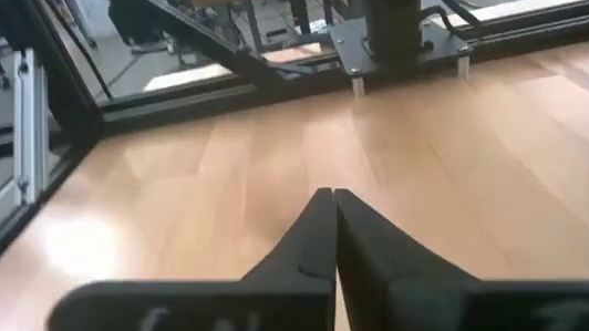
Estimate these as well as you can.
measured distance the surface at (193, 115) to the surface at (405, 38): 0.240m.
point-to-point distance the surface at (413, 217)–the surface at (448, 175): 0.046m.
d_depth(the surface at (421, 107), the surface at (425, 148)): 0.050m.
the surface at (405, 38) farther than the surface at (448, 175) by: 0.127m.
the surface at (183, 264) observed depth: 0.222m.
